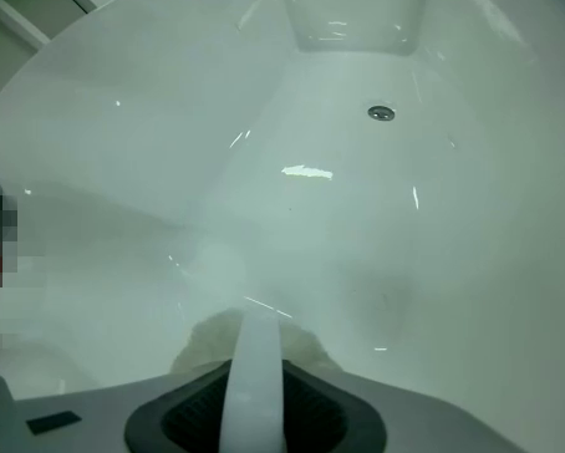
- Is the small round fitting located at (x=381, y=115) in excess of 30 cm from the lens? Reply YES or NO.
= YES.
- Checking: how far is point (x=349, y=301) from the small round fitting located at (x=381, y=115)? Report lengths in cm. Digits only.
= 44.1
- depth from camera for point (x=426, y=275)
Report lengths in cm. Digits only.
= 24.0
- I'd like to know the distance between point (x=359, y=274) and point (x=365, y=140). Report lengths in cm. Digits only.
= 29.5
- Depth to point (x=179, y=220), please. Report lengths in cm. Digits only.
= 38.0
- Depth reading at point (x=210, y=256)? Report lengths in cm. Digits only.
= 33.6
